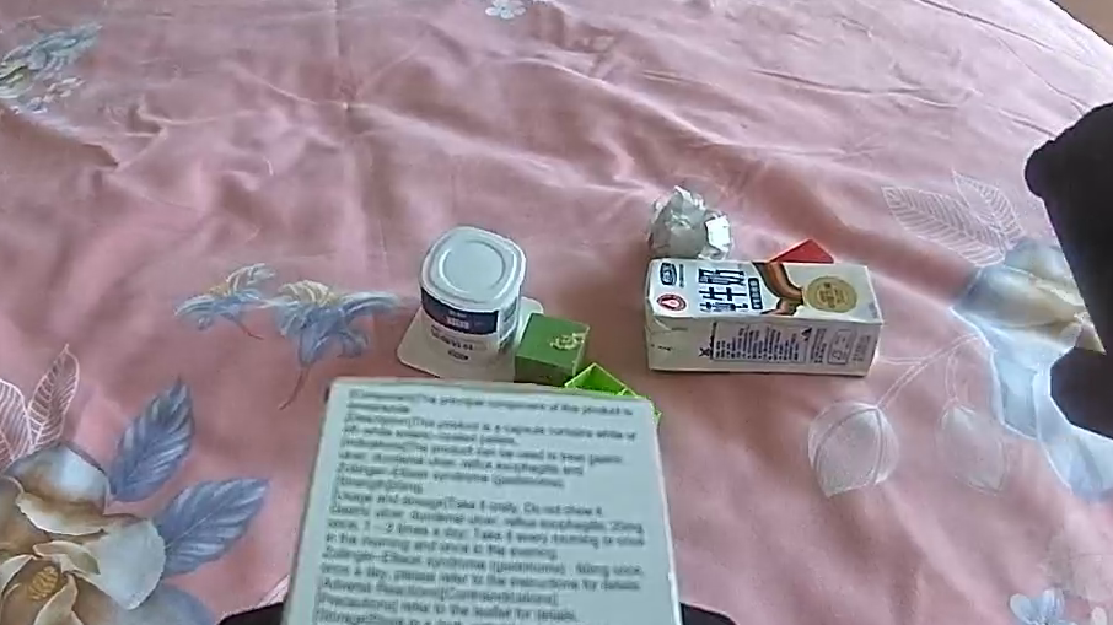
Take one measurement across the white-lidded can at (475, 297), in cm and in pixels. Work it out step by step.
Actual span ≈ 4.7 cm
Edges: (420, 289), (521, 304)
Span in the image = √((521 − 420)² + (304 − 289)²) = 102 px
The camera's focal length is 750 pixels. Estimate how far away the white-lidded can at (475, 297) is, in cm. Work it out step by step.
Depth = focal length × actual span / span in the image = 750 × 4.7 / 102 = 34.6 cm
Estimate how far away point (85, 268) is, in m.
0.469
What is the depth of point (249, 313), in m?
0.428
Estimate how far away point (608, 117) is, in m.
0.522
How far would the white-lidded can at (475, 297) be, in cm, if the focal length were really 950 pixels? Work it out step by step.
Depth = focal length × actual span / span in the image = 950 × 4.7 / 102 = 43.8 cm
